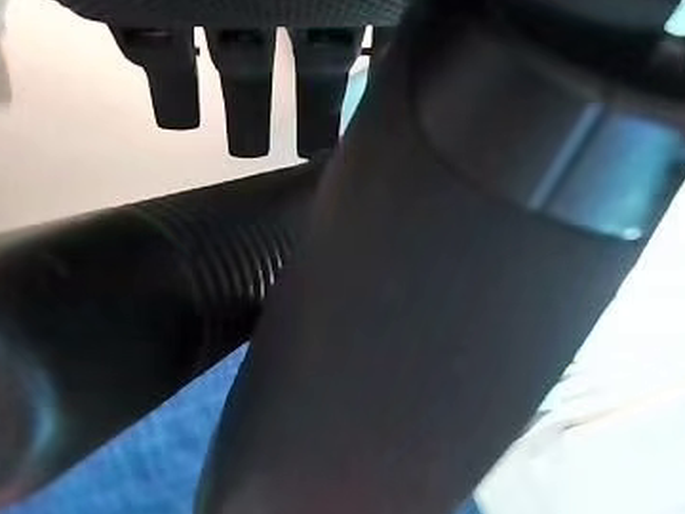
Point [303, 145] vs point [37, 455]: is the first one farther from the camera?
yes

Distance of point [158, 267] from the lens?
about 8.3 cm

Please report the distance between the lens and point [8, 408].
about 6.2 cm

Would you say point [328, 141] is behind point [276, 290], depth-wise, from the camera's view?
yes

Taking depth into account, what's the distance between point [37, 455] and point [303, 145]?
about 12.0 cm

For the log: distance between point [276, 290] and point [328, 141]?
about 9.2 cm

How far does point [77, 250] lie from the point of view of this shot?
about 7.6 cm

